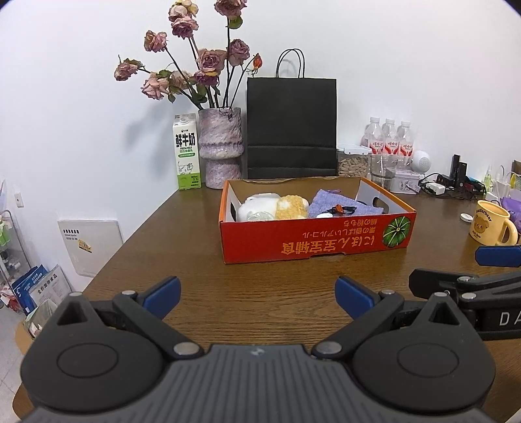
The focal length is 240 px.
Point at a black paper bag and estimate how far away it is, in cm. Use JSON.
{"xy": [291, 125], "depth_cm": 64.5}
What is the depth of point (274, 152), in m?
0.675
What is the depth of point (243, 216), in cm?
40.5
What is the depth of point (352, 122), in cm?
73.0
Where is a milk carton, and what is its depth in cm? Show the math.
Position in the image: (186, 151)
Edges: (174, 152), (198, 151)
Apparent size = sqrt((198 - 174)^2 + (152 - 151)^2) = 24 px
Physical size ≈ 7.2 cm
Depth = focal length * physical size / apparent size = 240 * 7.2 / 24 = 72.0 cm
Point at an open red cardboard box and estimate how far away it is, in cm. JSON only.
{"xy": [317, 241], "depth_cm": 36.0}
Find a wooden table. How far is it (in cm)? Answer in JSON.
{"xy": [195, 293], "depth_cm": 30.8}
